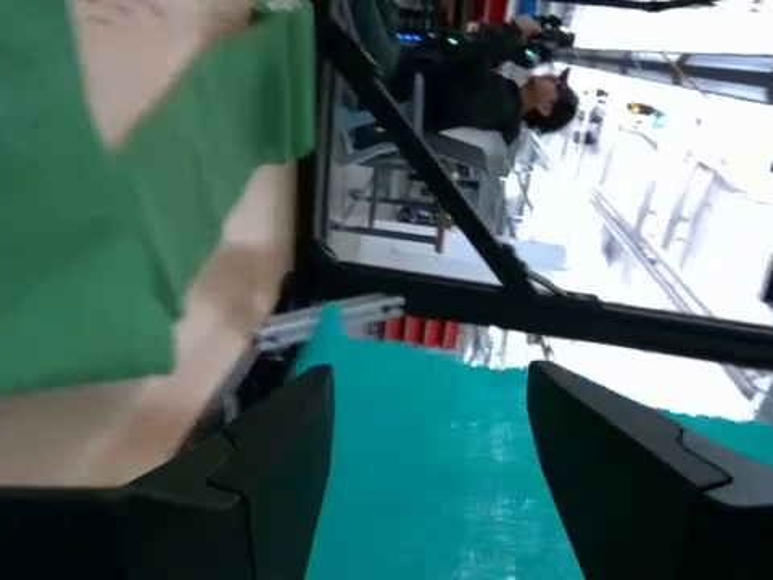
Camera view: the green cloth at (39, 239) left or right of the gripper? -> left
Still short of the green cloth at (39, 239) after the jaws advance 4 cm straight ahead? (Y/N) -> Y
